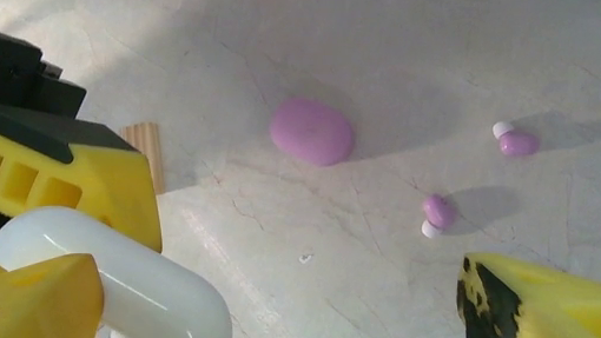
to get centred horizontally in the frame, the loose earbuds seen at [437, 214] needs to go left.
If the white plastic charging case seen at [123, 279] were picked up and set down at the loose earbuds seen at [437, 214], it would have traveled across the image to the right.
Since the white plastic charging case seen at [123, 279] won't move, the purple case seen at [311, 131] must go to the left in the image to meet it.
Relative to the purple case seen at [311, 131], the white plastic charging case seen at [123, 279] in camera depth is closer.
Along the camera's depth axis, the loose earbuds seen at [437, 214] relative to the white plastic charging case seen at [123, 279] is farther.
